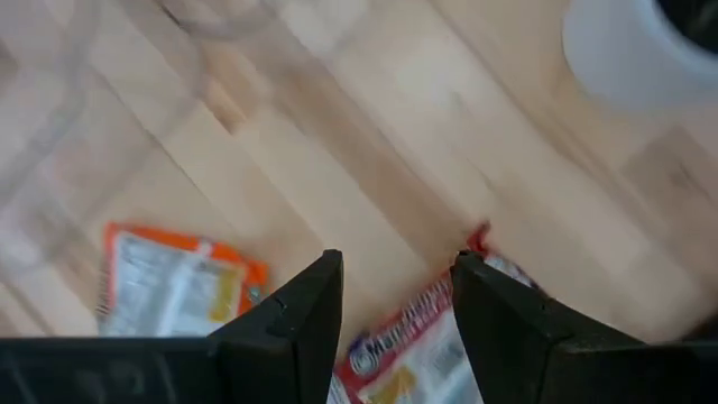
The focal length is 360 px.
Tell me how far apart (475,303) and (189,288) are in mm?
199

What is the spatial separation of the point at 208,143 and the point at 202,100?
0.029 meters

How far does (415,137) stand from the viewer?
0.224 metres

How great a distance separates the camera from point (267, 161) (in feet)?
0.782

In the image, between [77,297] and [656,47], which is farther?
[77,297]

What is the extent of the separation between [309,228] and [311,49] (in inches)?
4.51

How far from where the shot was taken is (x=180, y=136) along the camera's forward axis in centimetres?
24.5

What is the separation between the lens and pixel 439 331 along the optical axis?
0.226 meters

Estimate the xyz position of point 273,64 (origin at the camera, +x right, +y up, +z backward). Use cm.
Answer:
(-6.0, 9.1, -23.3)

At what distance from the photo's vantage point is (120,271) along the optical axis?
23.2 cm

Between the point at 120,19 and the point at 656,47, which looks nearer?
the point at 656,47

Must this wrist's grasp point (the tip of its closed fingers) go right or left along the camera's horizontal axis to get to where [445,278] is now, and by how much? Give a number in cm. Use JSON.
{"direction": "right", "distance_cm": 4.0}

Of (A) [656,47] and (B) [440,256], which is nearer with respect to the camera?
(A) [656,47]

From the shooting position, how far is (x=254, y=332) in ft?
0.195

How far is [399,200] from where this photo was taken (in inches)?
8.97

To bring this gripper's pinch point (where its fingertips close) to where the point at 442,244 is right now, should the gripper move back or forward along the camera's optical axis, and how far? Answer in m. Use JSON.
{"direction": "forward", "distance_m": 0.117}

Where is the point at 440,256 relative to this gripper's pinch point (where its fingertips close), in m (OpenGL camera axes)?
(0.037, -0.014, -0.118)

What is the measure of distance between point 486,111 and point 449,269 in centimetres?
9.9

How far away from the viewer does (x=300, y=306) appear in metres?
0.069

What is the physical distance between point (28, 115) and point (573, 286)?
390 mm

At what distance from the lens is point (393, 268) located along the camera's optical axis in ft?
0.757

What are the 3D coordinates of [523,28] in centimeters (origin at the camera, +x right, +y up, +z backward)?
(9.3, 10.4, -21.1)

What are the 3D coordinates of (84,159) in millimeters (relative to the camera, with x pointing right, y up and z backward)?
(-202, 32, -256)

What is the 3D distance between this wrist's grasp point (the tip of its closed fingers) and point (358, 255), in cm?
12.6

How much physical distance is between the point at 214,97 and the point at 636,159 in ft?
0.866
